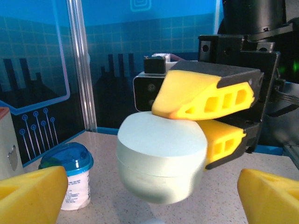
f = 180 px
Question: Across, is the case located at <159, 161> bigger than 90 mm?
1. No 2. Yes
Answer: 1

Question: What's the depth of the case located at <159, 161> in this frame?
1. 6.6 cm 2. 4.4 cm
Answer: 1

